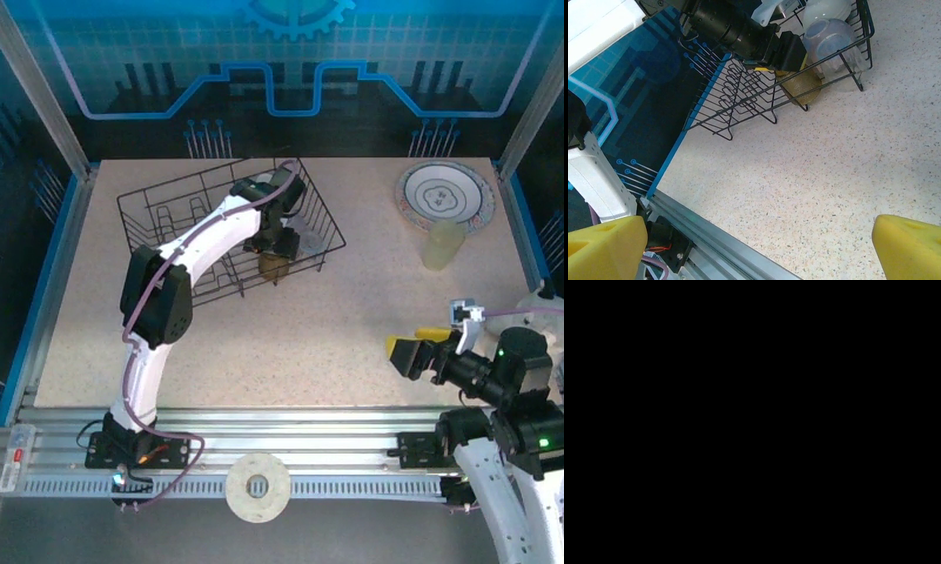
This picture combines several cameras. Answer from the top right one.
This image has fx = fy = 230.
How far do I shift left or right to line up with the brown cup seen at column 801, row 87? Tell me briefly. 8.1 centimeters right.
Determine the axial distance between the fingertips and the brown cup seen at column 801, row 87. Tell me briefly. 34.8 centimeters forward.
